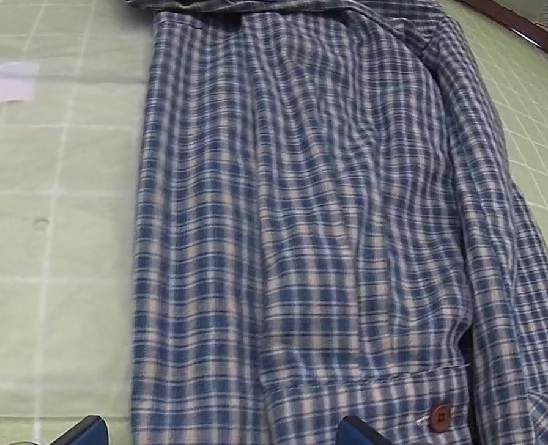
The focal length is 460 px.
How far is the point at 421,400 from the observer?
0.181 metres

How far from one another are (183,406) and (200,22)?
0.816 ft

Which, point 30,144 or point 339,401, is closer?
point 339,401

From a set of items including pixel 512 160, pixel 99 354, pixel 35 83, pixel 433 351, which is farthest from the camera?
pixel 512 160

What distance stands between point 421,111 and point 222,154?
14.7 cm

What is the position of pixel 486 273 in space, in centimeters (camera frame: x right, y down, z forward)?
(10.6, 2.1, 21.1)

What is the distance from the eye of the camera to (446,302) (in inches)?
7.96

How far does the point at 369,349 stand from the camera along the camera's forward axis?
0.191 metres

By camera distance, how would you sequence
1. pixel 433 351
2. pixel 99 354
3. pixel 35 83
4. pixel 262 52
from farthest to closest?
pixel 262 52 → pixel 35 83 → pixel 433 351 → pixel 99 354

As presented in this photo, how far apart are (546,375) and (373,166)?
15.5 cm

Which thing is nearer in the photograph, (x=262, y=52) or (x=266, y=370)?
(x=266, y=370)

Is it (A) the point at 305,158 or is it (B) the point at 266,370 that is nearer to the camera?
(B) the point at 266,370

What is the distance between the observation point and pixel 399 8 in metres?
0.375

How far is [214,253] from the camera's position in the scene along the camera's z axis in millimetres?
188

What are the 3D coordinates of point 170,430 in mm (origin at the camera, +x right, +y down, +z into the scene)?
(-35, 72, 145)

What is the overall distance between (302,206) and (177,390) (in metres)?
0.102

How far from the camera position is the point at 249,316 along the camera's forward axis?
181mm

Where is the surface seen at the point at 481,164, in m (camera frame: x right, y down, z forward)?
(0.127, -0.040, 0.261)

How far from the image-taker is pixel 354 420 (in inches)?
4.99

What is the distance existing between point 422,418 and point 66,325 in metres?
0.156

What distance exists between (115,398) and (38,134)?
0.143 metres

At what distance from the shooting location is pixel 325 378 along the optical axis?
6.77 inches

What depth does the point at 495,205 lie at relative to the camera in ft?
0.810
